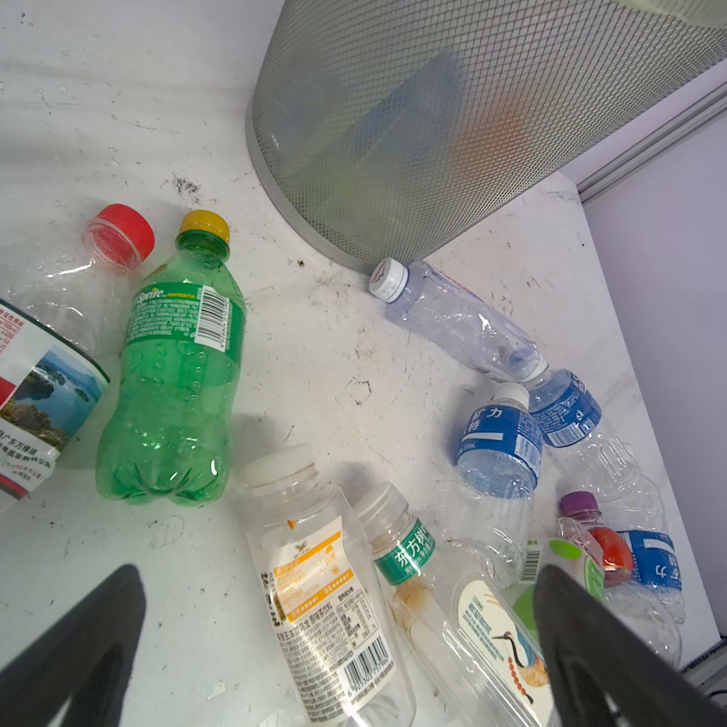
what length is the bottle at (166, 445)
Options: 30.2 centimetres | 15.5 centimetres
Answer: 15.5 centimetres
Say the depth of the bottle at (166, 445).
Options: 18.4 centimetres | 40.4 centimetres
Answer: 18.4 centimetres
